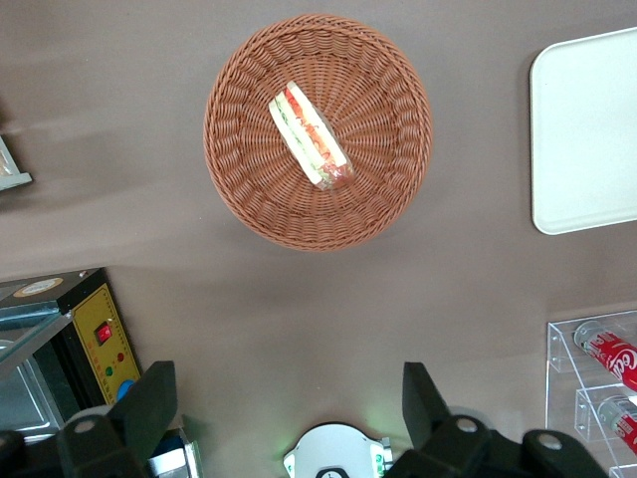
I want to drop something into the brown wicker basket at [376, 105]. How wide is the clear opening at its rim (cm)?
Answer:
27 centimeters
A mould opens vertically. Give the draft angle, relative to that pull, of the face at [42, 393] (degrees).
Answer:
84°
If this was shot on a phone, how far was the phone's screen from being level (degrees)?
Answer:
18°
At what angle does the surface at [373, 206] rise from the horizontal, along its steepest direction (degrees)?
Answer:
54°
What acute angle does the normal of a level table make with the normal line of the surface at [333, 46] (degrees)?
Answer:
65°
